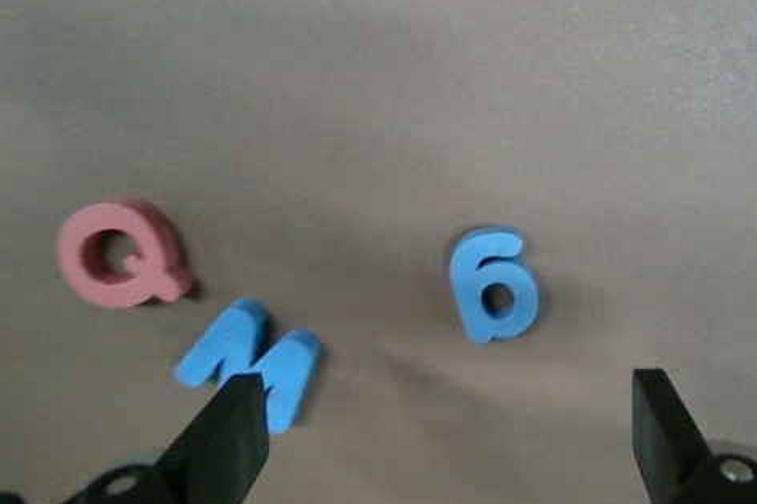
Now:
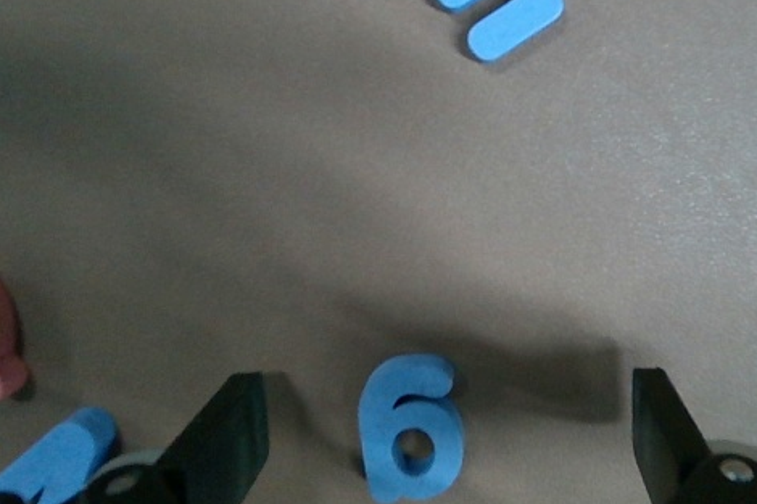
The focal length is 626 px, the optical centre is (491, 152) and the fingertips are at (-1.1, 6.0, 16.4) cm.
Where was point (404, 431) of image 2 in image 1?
[488, 286]
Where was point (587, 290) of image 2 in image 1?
[623, 157]
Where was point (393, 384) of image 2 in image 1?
[475, 250]
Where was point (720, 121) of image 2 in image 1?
out of view
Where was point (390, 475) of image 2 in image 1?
[482, 321]
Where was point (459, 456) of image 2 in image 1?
[535, 300]
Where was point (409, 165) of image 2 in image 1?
[462, 73]
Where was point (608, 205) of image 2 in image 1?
[632, 83]
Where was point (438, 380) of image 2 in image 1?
[511, 243]
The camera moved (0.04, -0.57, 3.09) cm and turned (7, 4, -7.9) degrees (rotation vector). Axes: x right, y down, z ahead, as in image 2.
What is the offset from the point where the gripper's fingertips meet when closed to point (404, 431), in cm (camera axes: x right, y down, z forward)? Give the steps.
Match in image 1: (488, 286)
Lens distortion: small
Without the rotation = (488, 286) rotated by (-7, -4, 7.9) degrees = (419, 364)
Disparity in y = 364 - 431 = -67 px
Pixels from centre = 364 - 152 = 212 px
Depth = (focal length * move down - pixels from centre * move ahead) / disparity = (626 * (-0.57) - 212 * 3.09) / (-67) = (-356.82 - 655.08) / (-67) = -1011.9 / (-67) = 15.1 cm
Right of the camera = (x - centre x) * depth / focal length = (404 - 491) * 15.1 / 626 = -2.1 cm
Down from the camera = (y - centre y) * depth / focal length = (431 - 152) * 15.1 / 626 = 6.7 cm
From the fingertips = (right, down, depth) - fingertips = (-2.1, 6.7, 15.1) - (-1.1, 6.0, 16.4) = (-1.0, 0.7, -1.3) cm
If I closed now, would that point be between the fingertips? yes
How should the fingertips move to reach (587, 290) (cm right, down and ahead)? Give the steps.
Match in image 1: (623, 157)
Lens distortion: small
Without the rotation = (623, 157) rotated by (-7, -4, 7.9) degrees = (572, 248)
Disparity in y = 248 - 290 = -42 px
Pixels from centre = 248 - 152 = 96 px
Depth = (focal length * move down - pixels from centre * move ahead) / disparity = (626 * (-0.57) - 96 * 3.09) / (-42) = (-356.82 - 296.64) / (-42) = -653.46 / (-42) = 15.6 cm
Right of the camera = (x - centre x) * depth / focal length = (587 - 491) * 15.6 / 626 = 2.4 cm
Down from the camera = (y - centre y) * depth / focal length = (290 - 152) * 15.6 / 626 = 3.4 cm
From the fingertips = (right, down, depth) - fingertips = (2.4, 3.4, 15.6) - (-1.1, 6.0, 16.4) = (3.5, -2.6, -0.8) cm
If I closed now, would that point be between the fingertips? no
